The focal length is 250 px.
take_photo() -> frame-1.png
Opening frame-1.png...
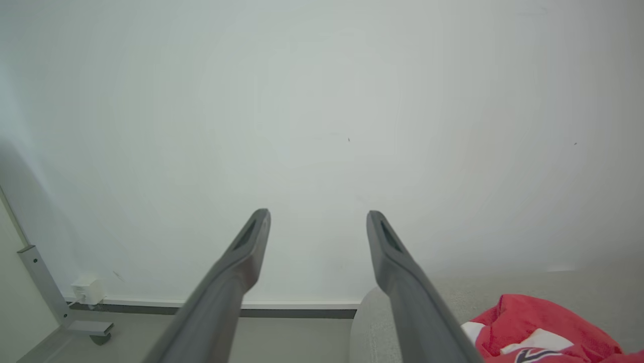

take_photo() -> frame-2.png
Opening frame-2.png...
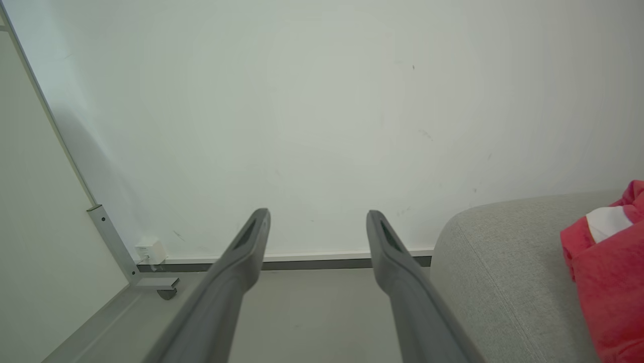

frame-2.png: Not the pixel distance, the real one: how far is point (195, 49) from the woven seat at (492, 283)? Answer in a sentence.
The distance from point (195, 49) to the woven seat at (492, 283) is 819 mm.
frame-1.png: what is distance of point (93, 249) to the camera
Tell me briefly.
The distance from the camera to point (93, 249) is 854 mm.
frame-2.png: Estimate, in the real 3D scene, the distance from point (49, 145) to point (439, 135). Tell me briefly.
The 3D distance between point (49, 145) and point (439, 135) comes to 1077 mm.
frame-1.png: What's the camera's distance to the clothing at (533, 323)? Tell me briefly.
The scene depth at the clothing at (533, 323) is 288 mm.
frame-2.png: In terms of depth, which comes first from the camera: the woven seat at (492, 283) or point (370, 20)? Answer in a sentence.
Looking at the woven seat at (492, 283) and point (370, 20), the camera sits closer to the woven seat at (492, 283).
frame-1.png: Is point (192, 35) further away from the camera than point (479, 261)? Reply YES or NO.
NO
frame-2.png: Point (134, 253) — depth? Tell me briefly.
Measured from the camera, point (134, 253) is 1001 mm away.
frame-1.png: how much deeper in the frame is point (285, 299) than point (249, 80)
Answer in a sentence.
With point (249, 80) set to zero depth, point (285, 299) sits at 238 mm.
